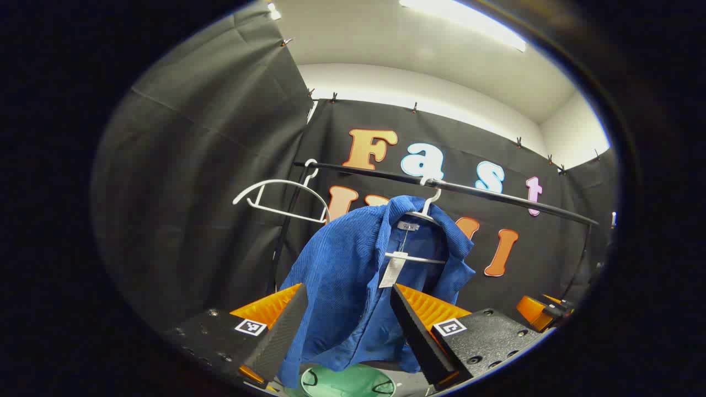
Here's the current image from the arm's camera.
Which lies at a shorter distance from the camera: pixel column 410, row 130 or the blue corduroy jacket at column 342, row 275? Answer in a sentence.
Pixel column 410, row 130 and the blue corduroy jacket at column 342, row 275 differ in depth, and the closer of them is the blue corduroy jacket at column 342, row 275.

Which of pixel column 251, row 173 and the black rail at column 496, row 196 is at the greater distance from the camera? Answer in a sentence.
Of pixel column 251, row 173 and the black rail at column 496, row 196, the camera is farther from pixel column 251, row 173.

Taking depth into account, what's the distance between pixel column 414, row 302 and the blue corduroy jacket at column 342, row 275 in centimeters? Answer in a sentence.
A straight line from pixel column 414, row 302 to the blue corduroy jacket at column 342, row 275 would be 18.6 cm long.

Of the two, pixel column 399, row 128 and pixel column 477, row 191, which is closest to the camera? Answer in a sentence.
Comparing how far pixel column 399, row 128 and pixel column 477, row 191 are from the camera, the nearer is pixel column 477, row 191.

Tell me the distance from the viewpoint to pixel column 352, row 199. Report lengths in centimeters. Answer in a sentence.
Looking through the camera, pixel column 352, row 199 is about 87.5 cm away.

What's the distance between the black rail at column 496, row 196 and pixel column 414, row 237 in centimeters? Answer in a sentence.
As the crow flies, the black rail at column 496, row 196 to pixel column 414, row 237 is 19.5 cm.

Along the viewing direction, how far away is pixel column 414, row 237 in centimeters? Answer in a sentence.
Looking through the camera, pixel column 414, row 237 is about 33.6 cm away.

